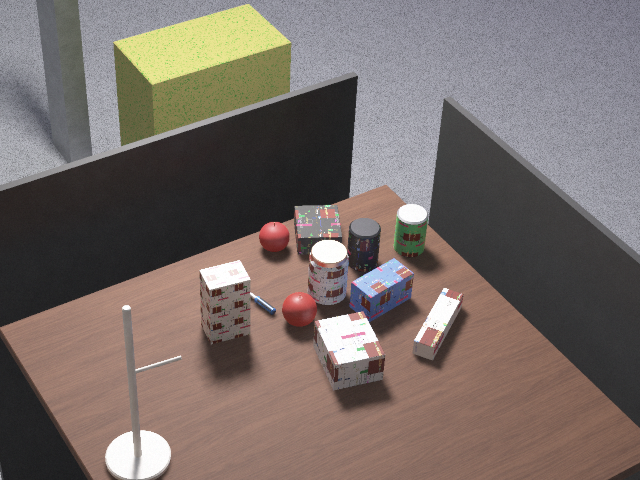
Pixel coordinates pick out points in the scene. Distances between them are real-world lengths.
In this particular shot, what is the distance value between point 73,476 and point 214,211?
2.914 feet

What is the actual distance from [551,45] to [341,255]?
9.761ft

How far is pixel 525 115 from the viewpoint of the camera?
5147mm

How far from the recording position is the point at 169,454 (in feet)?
8.434

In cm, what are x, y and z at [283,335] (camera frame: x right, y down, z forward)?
(-8.1, 21.2, 285.5)

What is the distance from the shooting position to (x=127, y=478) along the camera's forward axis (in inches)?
99.26

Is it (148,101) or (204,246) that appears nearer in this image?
(204,246)

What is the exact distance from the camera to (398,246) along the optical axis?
3.059 m

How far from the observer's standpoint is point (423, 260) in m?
3.063

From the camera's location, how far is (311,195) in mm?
3411

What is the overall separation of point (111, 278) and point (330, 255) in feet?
2.060

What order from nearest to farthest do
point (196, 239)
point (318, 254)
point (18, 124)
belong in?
point (318, 254)
point (196, 239)
point (18, 124)

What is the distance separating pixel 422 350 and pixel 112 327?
0.686 m

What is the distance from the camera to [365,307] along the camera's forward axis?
9.448 ft

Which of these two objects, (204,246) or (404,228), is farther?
(204,246)

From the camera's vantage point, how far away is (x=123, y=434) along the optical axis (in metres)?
2.605

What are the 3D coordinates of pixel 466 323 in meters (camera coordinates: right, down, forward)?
(0.330, 0.188, 2.907)
